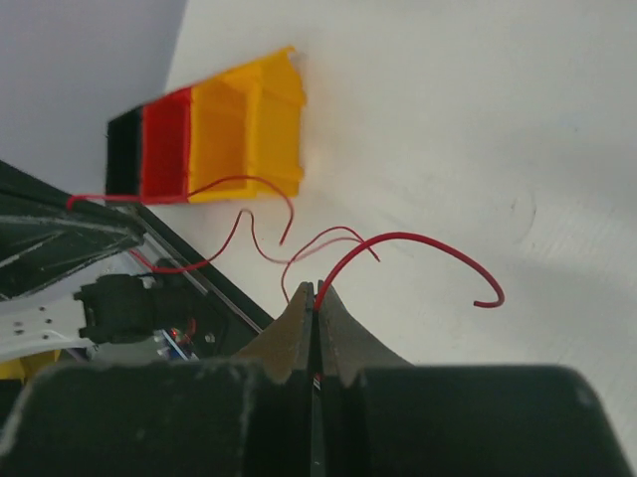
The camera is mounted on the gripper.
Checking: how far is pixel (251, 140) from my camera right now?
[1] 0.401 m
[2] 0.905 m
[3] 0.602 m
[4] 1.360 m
1
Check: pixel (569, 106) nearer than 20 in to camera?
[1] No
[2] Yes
2
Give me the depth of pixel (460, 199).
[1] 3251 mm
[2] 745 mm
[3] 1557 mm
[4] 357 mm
4
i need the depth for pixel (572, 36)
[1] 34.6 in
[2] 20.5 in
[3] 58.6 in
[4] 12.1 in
4
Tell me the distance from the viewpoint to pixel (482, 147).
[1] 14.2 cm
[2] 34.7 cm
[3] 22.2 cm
2
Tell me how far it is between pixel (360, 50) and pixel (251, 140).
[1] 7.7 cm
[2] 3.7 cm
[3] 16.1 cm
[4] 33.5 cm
3
